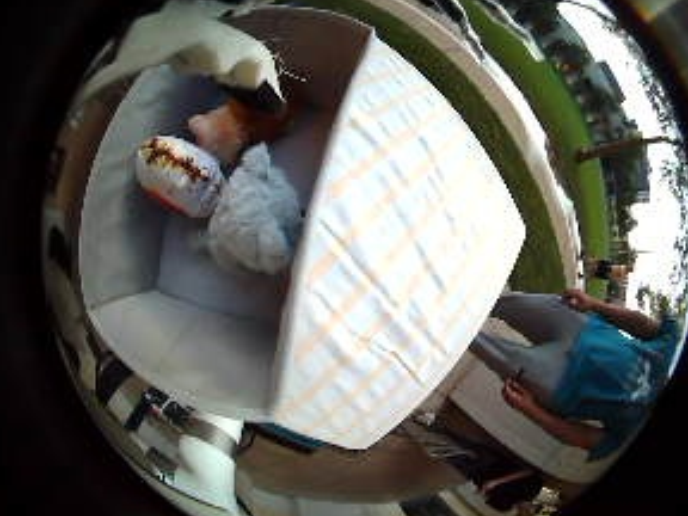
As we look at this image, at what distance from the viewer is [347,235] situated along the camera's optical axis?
25.4 cm

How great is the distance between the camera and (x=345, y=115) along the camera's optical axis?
0.278 feet

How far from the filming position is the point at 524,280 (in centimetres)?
136.2

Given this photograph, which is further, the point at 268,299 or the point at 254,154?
the point at 268,299

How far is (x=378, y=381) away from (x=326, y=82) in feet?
1.507

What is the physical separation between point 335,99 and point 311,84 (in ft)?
0.125

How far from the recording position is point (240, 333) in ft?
0.776

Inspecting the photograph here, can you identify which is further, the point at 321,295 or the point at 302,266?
the point at 321,295

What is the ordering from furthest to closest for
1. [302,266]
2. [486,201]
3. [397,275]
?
[486,201] > [397,275] > [302,266]

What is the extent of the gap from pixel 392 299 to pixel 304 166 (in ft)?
0.781

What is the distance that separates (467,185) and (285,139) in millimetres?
344

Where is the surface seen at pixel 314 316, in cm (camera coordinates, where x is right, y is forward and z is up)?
(-4.3, 25.6, -8.4)

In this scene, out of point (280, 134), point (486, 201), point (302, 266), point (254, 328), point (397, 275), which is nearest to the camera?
point (302, 266)

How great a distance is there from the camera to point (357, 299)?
10.43 inches

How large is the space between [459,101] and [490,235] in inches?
69.67

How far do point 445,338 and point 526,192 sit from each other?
7.335 ft

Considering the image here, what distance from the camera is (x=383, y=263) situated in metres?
0.268

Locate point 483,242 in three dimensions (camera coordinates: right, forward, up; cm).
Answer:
(29.3, 30.9, 2.5)

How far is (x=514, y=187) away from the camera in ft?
4.021

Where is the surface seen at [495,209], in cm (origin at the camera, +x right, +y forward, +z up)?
(34.6, 31.2, 10.4)

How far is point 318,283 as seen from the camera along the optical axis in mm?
253

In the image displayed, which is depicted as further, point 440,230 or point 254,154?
point 440,230

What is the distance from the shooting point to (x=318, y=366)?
263 mm
